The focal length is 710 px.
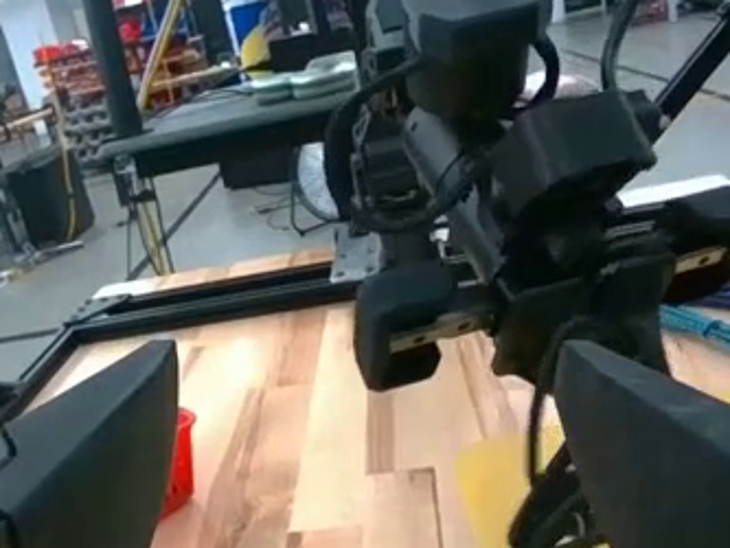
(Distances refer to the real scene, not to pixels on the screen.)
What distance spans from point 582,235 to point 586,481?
0.701 feet

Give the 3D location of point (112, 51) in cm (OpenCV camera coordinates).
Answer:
(-34.0, -29.9, 91.8)

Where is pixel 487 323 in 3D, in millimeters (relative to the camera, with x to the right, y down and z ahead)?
(53, 21, 316)

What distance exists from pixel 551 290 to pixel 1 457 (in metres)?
0.254

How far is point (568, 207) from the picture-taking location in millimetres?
297

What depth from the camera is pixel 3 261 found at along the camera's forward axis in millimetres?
3719

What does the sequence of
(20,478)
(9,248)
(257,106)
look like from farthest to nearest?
(9,248), (257,106), (20,478)

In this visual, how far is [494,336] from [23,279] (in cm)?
389.7

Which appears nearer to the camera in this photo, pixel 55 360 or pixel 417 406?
pixel 417 406

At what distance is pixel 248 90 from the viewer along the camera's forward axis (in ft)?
3.539

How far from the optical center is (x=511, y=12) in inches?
11.65

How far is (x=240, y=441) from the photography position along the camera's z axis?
511 mm

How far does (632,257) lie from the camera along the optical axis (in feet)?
1.018

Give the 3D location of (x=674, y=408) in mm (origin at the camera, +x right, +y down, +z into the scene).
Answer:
(35, 15, 84)

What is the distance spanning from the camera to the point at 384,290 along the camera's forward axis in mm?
288

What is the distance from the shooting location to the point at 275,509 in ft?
1.426

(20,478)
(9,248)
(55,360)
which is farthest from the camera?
(9,248)

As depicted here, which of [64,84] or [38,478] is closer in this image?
[38,478]

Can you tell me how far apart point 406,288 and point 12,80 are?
15.707 feet

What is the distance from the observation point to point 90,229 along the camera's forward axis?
13.752ft

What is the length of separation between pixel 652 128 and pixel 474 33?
0.264 feet

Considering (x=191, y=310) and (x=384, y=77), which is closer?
(x=384, y=77)

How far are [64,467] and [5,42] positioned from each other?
5.008 meters
